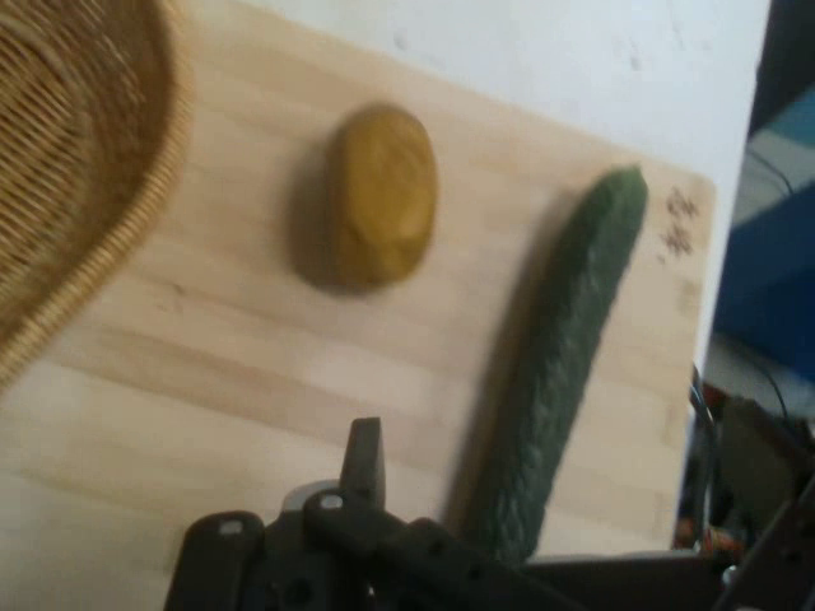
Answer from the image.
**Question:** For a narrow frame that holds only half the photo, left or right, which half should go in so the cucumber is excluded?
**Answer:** left

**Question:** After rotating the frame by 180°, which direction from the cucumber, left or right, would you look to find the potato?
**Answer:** right

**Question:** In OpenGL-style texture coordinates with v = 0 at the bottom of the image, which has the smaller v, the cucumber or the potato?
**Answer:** the cucumber

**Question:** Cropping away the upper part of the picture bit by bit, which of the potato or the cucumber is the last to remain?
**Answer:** the cucumber

